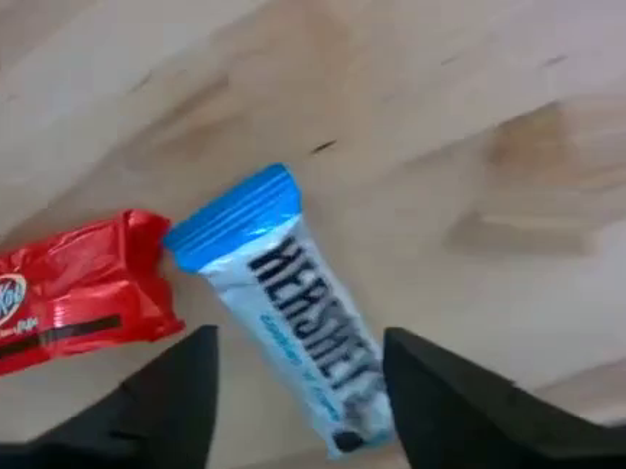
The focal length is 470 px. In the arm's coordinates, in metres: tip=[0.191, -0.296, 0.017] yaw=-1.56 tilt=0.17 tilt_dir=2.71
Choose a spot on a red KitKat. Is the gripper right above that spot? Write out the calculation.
Red KitKat: pixel (41, 303)
Going straight down, the gripper lands at: (303, 326)
Gap right in the picture ≈ -0.066 m
Gap up in the picture ≈ 0.006 m
Picture right, in the arm's axes = (cos(yaw), sin(yaw)) = (cos(-1.56), sin(-1.56)) = (0.011, -1.000)
Picture up, in the arm's axes = (-sin(yaw), cos(yaw)) = (1.000, 0.011)
Move = gap right × picture right + gap up × picture up = -0.066 × (0.011, -1.000) + 0.006 × (1.000, 0.011) = (0.005, 0.066) m
New position = tip + move = (0.191, -0.296) + (0.005, 0.066) = (0.196, -0.230) m
Distance to move = √(0.005² + 0.066²) = 0.066 m
Lined up (within 0.02 m)? 0.066 ≥ 0.02, so no
